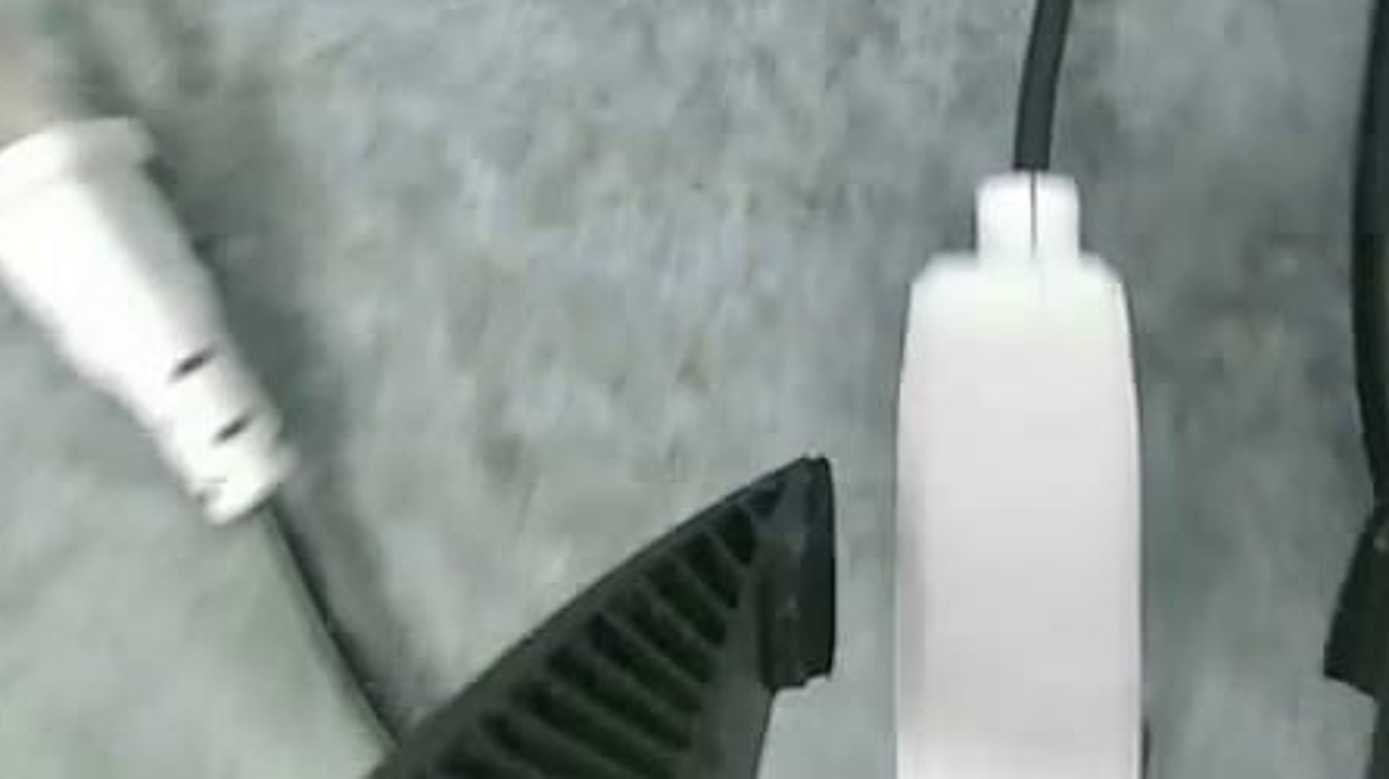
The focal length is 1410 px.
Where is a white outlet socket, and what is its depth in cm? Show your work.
Pixel: (1016, 568)
Edge pixels: (898, 526), (1141, 526)
Size in pixels = 1141 - 898 = 243 px
Physical size ≈ 2.1 cm
Depth = focal length × physical size / size in pixels = 1410 × 2.1 / 243 = 12.2 cm
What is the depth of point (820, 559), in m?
0.124
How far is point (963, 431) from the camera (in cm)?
12.3
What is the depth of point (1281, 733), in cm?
15.6
